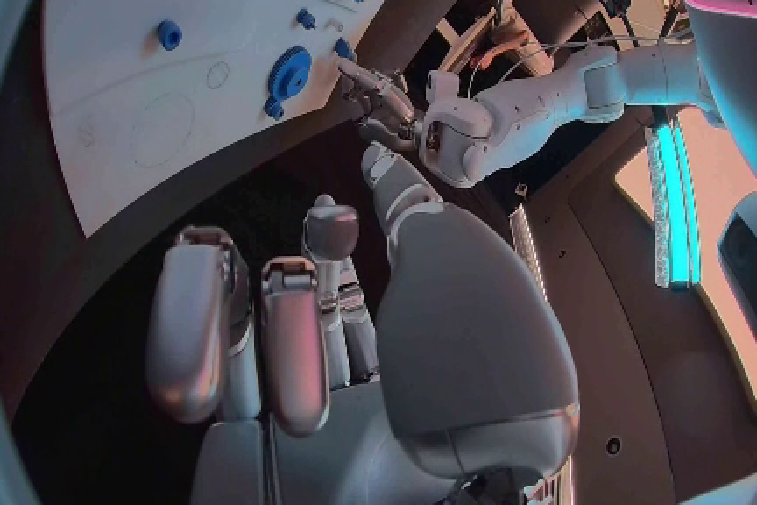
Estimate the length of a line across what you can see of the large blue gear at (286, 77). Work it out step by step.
Physical span ≈ 7.6 cm
Endpoints: (264, 107), (307, 51)
Span in pixels = √((307 − 264)² + (107 − 51)²) = 71 px
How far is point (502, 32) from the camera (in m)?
1.245
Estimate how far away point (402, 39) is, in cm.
47.9
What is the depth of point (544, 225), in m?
2.040
